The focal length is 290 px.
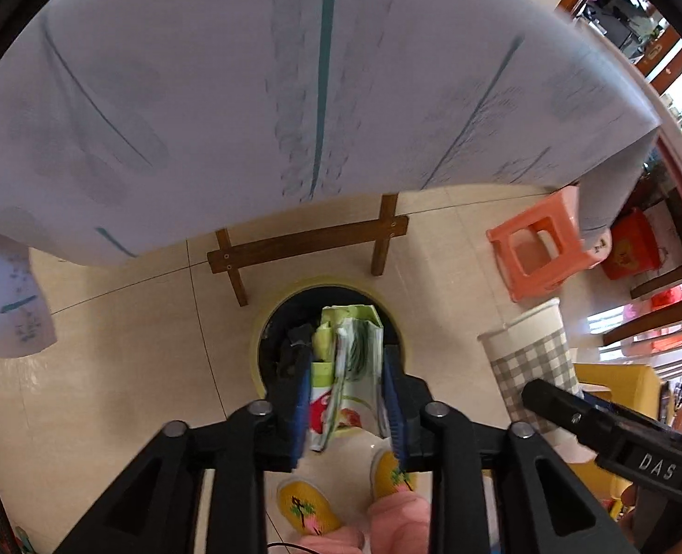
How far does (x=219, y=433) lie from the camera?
71mm

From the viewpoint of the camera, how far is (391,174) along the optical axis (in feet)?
0.564

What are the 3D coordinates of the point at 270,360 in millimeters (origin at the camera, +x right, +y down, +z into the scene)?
(-123, 145, 475)

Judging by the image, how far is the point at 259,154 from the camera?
12.3 cm

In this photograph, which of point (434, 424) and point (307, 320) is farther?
point (307, 320)

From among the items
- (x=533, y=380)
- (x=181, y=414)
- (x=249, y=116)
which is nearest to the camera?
(x=249, y=116)

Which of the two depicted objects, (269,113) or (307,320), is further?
(307,320)

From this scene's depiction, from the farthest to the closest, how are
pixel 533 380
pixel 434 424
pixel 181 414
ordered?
pixel 181 414
pixel 533 380
pixel 434 424

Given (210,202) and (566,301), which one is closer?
(210,202)

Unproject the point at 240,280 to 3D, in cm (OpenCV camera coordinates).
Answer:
(-22.5, 0.6, 61.5)

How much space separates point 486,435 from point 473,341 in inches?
28.95

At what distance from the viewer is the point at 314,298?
1.574 ft

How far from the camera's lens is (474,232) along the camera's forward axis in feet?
2.735

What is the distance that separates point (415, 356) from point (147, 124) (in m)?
0.699

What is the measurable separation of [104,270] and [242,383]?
51.0cm

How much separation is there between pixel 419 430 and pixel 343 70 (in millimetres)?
126

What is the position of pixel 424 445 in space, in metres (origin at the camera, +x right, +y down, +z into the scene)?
(0.023, 0.046, 0.066)

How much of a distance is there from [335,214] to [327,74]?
68.3 cm

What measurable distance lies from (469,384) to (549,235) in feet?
2.206

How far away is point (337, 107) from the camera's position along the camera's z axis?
4.22 inches

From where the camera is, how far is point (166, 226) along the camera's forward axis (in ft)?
0.483

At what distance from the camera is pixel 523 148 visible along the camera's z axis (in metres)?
0.165

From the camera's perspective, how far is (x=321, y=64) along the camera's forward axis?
0.084 metres
